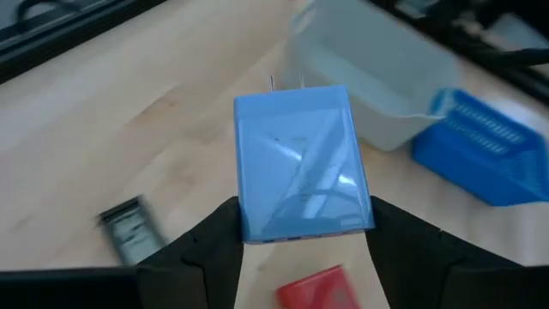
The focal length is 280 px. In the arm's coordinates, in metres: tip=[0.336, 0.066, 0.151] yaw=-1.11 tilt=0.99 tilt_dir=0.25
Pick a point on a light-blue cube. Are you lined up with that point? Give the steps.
Light-blue cube: pixel (300, 160)
Going straight down, the gripper lands at: (302, 205)
Gap right in the image: about -0.008 m
Gap up in the image: about 0.007 m
Image right, in the arm's axes = (cos(yaw), sin(yaw)) = (cos(-1.11), sin(-1.11)) = (0.445, -0.896)
Image up, in the arm's axes = (-sin(yaw), cos(yaw)) = (0.896, 0.445)
Move = gap right * image right + gap up * image up = -0.008 * (0.445, -0.896) + 0.007 * (0.896, 0.445) = (0.003, 0.010) m
Target = tip + move = (0.336, 0.066) + (0.003, 0.010) = (0.339, 0.076) m
Distance to move = sqrt(0.003^2 + 0.010^2) = 0.010 m
Lined up (within 0.02 m)? 0.010 < 0.02, so yes
